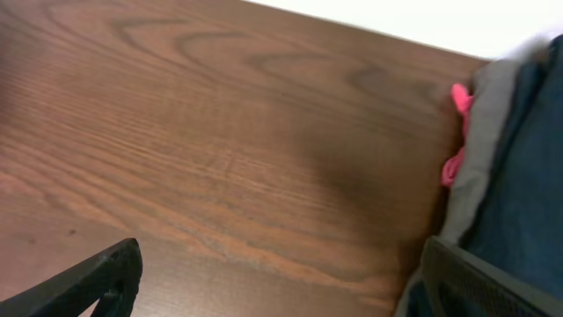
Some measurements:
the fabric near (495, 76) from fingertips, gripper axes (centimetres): right 26.5; up 1.7; forward 28.9
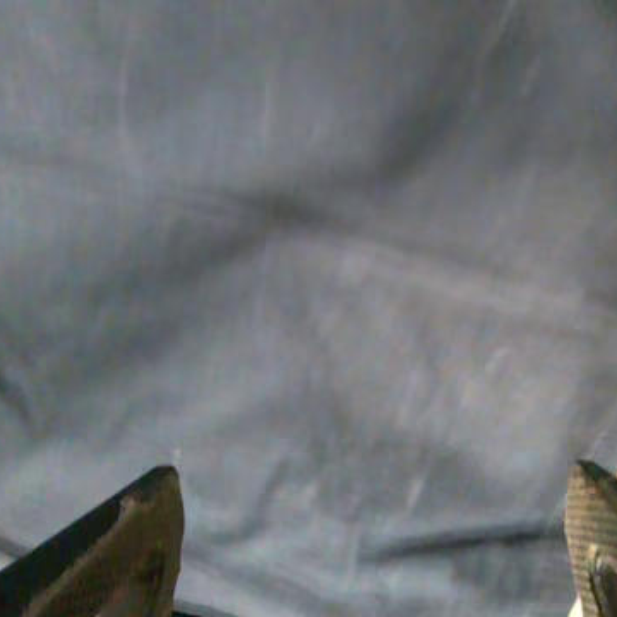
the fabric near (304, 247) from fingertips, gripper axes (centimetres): left 1.9; up 2.0; forward 8.0
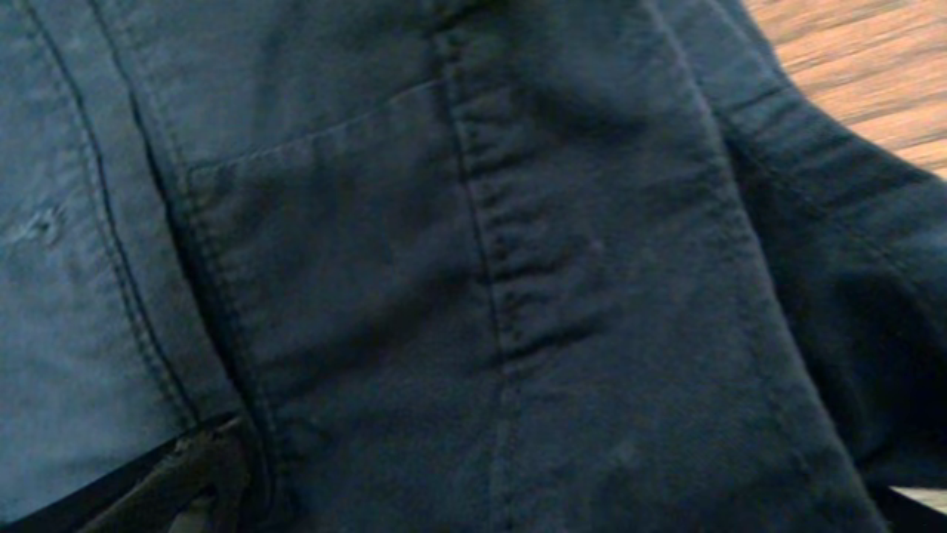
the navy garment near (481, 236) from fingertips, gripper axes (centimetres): right 0.2; up 3.3; forward 2.5
